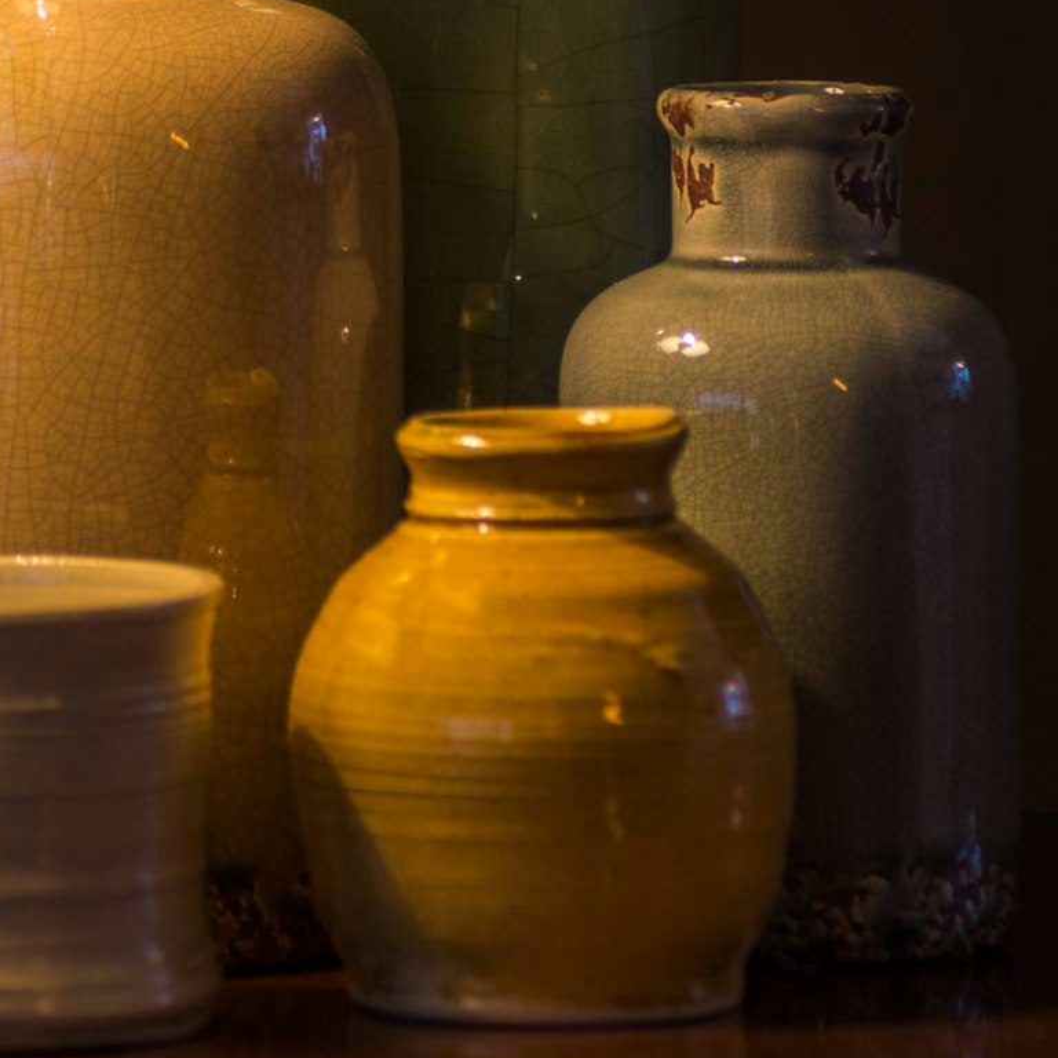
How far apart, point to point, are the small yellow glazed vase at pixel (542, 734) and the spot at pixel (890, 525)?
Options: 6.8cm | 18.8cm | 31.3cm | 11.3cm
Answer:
11.3cm
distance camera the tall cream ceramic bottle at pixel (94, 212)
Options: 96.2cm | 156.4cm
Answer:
96.2cm
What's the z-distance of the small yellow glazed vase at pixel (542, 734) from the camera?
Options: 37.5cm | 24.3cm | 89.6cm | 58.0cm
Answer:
89.6cm
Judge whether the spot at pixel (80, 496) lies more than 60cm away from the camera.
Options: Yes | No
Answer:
Yes
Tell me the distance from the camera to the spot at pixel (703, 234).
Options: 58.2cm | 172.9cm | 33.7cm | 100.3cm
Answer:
100.3cm
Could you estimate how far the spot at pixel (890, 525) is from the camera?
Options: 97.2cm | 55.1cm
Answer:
97.2cm
